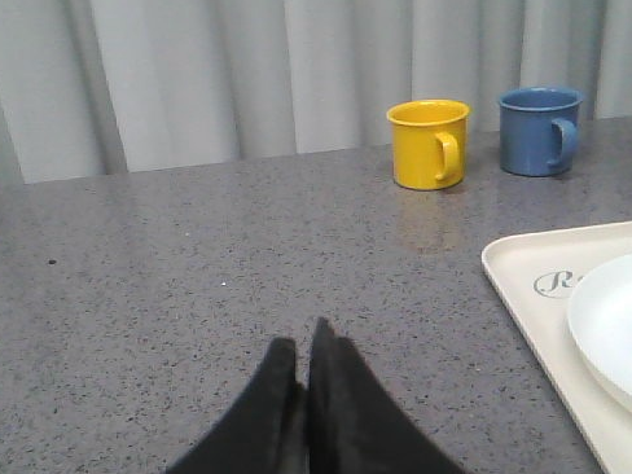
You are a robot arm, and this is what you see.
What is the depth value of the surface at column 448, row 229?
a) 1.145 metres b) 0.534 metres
b) 0.534 metres
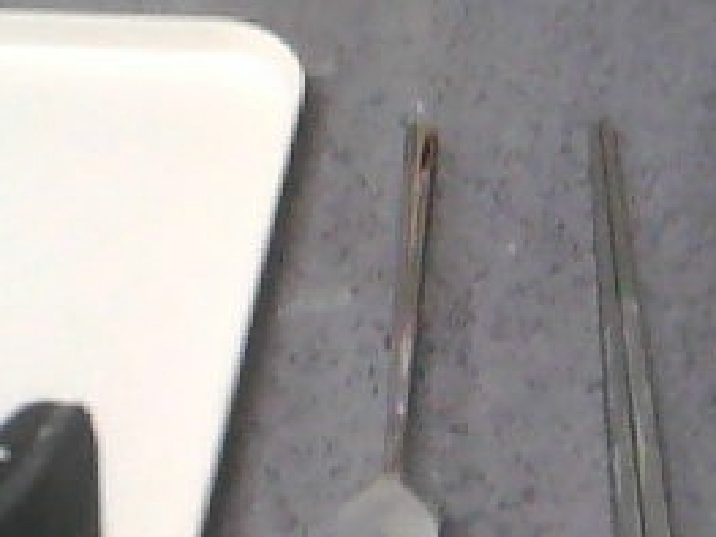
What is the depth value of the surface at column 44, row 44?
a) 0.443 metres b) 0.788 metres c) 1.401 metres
a) 0.443 metres
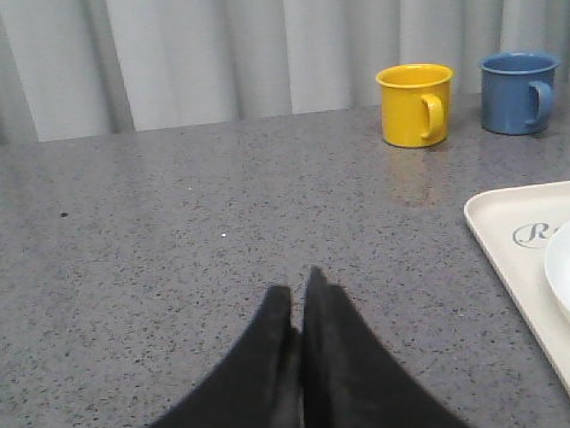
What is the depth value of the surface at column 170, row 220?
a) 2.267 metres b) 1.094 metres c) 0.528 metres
c) 0.528 metres
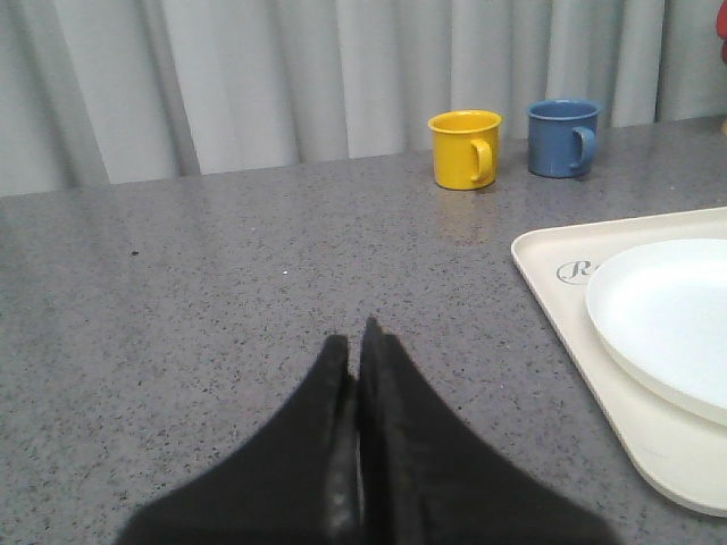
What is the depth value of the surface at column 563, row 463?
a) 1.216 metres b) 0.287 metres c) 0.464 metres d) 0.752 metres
b) 0.287 metres
